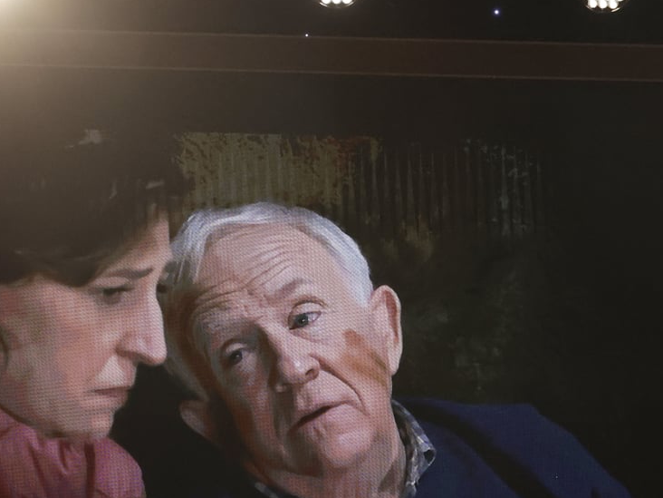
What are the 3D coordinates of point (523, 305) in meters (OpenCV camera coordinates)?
(0.79, 0.23, 17.73)

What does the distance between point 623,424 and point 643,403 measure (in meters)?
0.12

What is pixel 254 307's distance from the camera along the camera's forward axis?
17812mm

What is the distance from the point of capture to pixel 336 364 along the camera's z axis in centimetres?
1776

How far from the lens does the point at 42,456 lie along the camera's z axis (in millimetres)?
17498

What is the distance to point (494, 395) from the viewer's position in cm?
1767

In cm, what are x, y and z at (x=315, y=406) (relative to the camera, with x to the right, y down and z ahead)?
(-6, 65, 1772)

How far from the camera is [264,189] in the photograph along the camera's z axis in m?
17.8

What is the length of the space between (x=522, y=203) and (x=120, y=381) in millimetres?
1815

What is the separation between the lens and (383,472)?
17640 millimetres

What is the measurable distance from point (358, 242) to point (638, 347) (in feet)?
4.03

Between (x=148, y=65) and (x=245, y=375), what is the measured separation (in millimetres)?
1343

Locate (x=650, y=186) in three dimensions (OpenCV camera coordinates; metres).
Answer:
(1.32, -0.26, 17.85)

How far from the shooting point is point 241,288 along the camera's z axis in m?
17.8

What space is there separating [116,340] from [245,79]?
1.24 m

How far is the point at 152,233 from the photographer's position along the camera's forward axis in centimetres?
1772

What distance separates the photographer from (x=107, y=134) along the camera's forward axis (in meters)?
17.8

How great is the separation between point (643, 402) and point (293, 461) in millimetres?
1461
